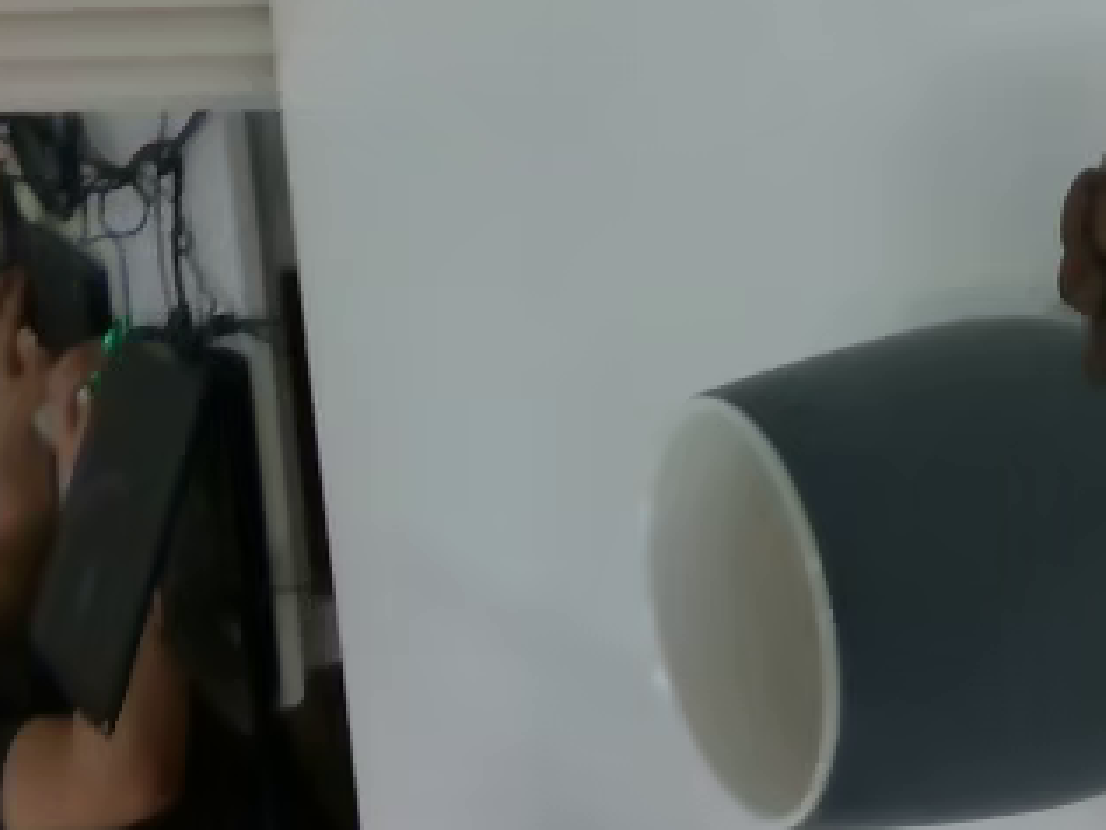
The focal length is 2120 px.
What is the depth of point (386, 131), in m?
0.798
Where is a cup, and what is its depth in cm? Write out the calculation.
Position in the image: (950, 579)
Edges: (909, 334), (989, 815)
Size in pixels = sqrt((989 - 909)^2 + (815 - 334)^2) = 488 px
True size ≈ 8.6 cm
Distance = focal length * true size / size in pixels = 2120 * 8.6 / 488 = 37.4 cm
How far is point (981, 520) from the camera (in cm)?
35.3
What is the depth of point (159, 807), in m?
1.686
